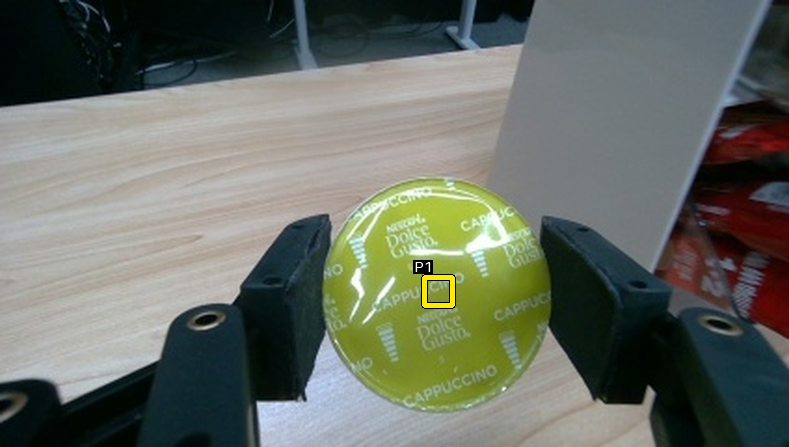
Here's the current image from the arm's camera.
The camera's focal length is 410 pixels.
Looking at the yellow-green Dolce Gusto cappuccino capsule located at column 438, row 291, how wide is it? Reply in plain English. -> The physical width of the yellow-green Dolce Gusto cappuccino capsule located at column 438, row 291 comes out to 5.0 centimetres.
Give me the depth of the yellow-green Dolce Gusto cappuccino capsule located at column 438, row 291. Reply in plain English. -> From the look of it, the yellow-green Dolce Gusto cappuccino capsule located at column 438, row 291 is 8.2 centimetres from the camera.
